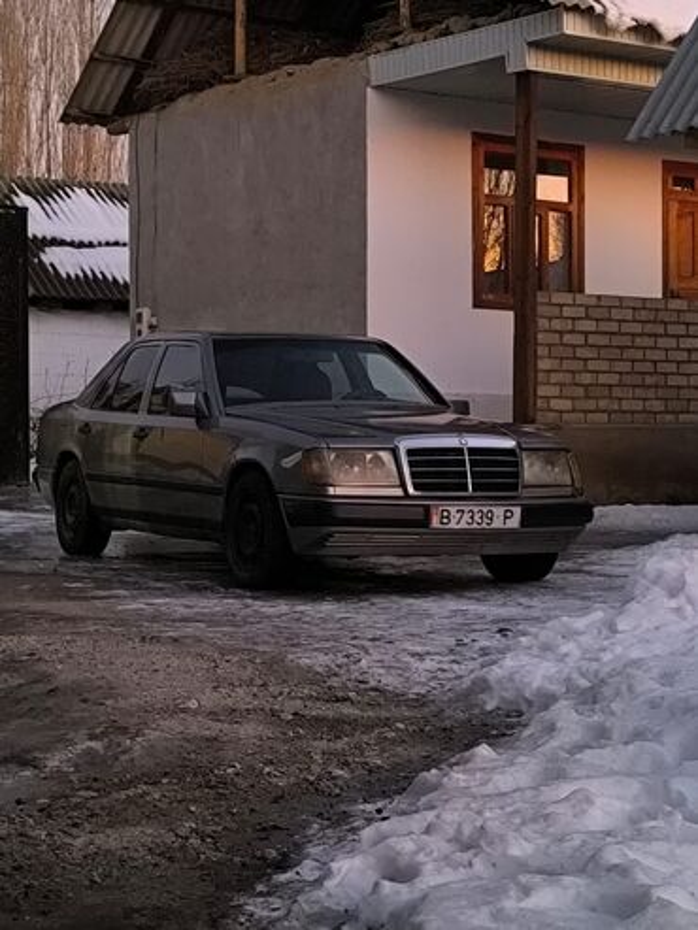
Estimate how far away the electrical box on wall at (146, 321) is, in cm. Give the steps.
Endpoints: (145, 306), (145, 336)
Physical size ≈ 33.4 cm
Size in the image = 336 − 306 = 30 px
Focal length ≈ 1660 px
Depth = focal length × physical size / size in the image = 1660 × 33.4 / 30 = 1848.1 cm
